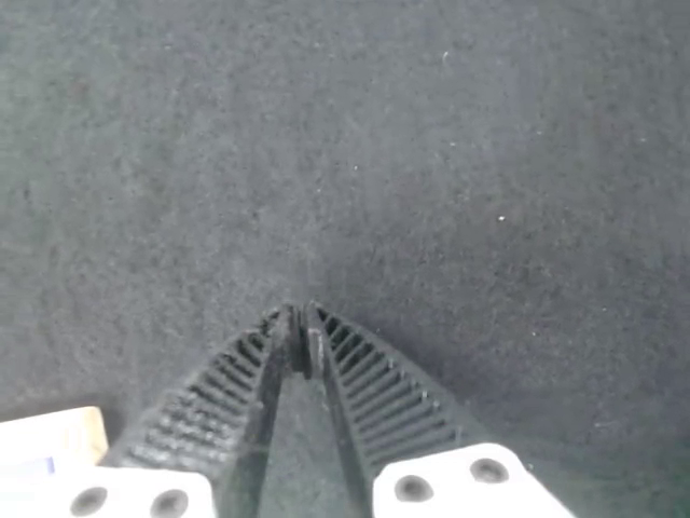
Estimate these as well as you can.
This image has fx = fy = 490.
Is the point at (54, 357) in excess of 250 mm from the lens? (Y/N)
N
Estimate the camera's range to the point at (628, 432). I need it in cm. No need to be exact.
approximately 13 cm
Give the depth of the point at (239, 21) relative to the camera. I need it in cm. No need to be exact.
approximately 14 cm
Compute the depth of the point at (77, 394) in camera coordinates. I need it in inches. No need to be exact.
approximately 5 in
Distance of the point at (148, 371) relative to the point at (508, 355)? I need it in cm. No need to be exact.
approximately 10 cm
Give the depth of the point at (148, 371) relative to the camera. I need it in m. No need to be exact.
approximately 0.14 m
